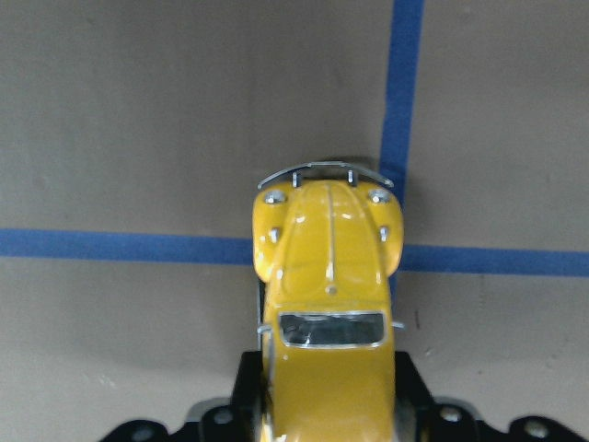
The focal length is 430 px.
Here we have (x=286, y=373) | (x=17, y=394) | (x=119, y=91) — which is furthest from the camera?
(x=17, y=394)

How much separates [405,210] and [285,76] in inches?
2.54

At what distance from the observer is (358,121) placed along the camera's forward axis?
150 millimetres

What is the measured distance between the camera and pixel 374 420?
12.4 centimetres

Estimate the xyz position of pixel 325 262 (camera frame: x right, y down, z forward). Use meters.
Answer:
(0.008, 0.013, 0.128)

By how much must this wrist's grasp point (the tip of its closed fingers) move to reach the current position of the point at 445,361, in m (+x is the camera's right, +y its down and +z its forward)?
(0.048, -0.002, 0.011)

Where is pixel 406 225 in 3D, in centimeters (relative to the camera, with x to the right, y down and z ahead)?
(4.0, 0.2, 15.9)

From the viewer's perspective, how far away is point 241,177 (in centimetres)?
15.2

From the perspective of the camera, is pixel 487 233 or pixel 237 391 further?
pixel 487 233

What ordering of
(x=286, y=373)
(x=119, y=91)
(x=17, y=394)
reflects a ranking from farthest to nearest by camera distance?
(x=17, y=394), (x=119, y=91), (x=286, y=373)

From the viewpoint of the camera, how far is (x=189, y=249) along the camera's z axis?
156 mm

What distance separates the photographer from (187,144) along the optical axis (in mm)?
148

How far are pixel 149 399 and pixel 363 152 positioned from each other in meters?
0.126

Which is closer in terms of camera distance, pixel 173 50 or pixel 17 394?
pixel 173 50

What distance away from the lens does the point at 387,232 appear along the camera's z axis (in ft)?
0.434

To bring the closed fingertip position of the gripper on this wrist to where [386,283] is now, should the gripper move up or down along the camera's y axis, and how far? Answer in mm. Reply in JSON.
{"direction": "up", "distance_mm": 39}

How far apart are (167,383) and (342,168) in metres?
0.107

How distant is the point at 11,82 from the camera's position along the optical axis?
0.462 ft

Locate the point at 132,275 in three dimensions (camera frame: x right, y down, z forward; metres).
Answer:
(-0.061, 0.020, 0.157)

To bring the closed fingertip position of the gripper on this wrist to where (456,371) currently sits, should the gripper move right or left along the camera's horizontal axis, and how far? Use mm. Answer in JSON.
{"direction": "right", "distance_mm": 53}

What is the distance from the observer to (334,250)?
0.128 m

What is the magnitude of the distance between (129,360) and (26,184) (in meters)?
0.074

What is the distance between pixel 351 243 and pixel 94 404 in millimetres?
122

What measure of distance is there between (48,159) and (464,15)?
15.1 centimetres

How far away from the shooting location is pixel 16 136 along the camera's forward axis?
0.474ft

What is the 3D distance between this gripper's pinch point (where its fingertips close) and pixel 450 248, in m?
0.066

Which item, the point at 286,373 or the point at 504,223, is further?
the point at 504,223
